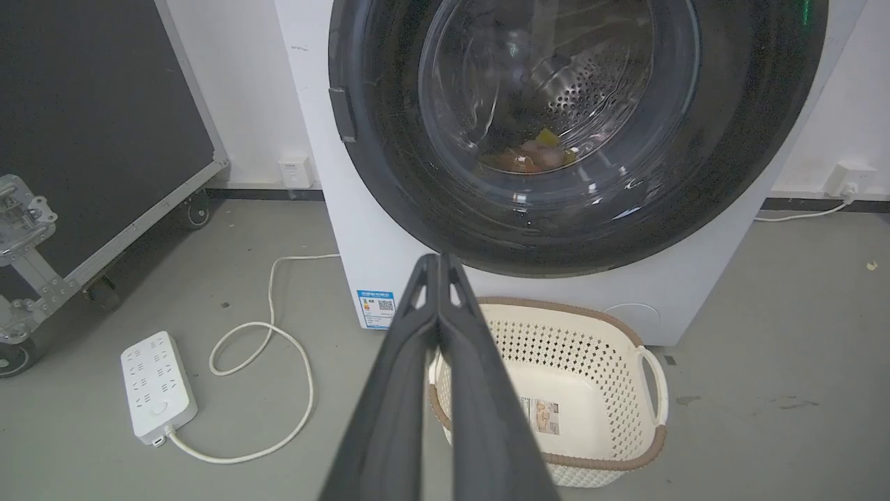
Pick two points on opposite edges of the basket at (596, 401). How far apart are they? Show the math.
True size ≈ 25.1 cm
Edge pixels: (557, 304), (625, 471)
Apparent size = sqrt((625 - 557)^2 + (471 - 304)^2) = 180 px
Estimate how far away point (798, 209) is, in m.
0.980
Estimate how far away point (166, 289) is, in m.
0.880
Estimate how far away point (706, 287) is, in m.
0.533
